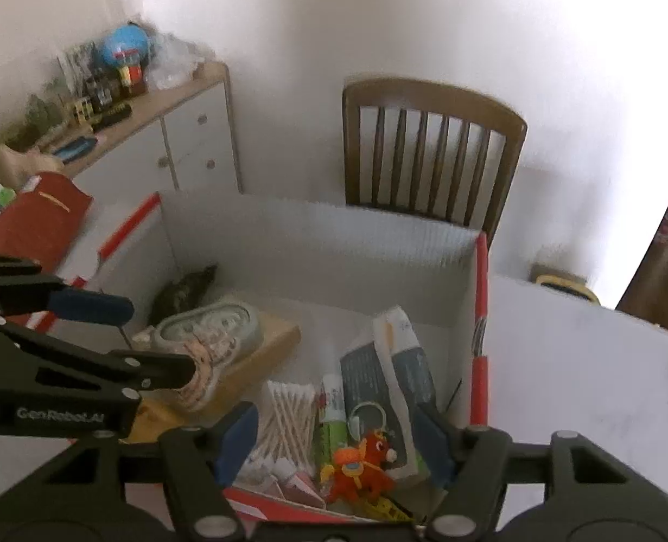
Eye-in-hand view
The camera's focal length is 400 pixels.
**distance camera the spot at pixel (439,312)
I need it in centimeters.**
I'd say 34 cm.

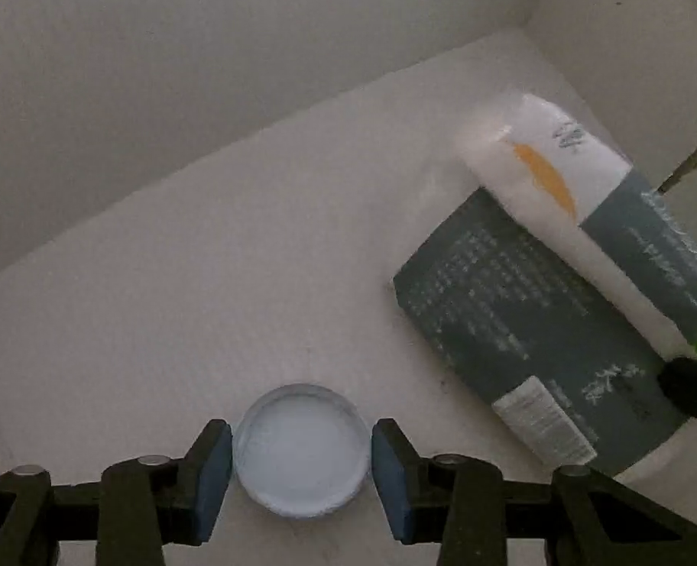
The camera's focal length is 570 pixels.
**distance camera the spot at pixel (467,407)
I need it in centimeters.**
I'd say 18 cm.

